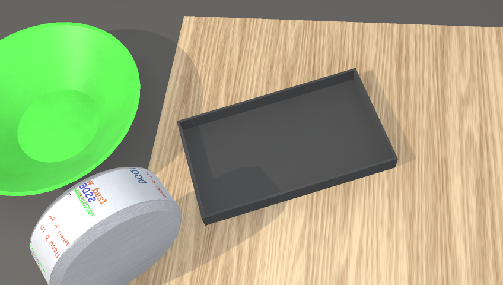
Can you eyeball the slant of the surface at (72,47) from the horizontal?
About 41 deg.
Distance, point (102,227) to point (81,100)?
About 16.3 centimeters.
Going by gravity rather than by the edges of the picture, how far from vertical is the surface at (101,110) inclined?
About 50 deg.
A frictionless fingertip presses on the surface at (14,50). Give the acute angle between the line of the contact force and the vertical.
About 41 deg.
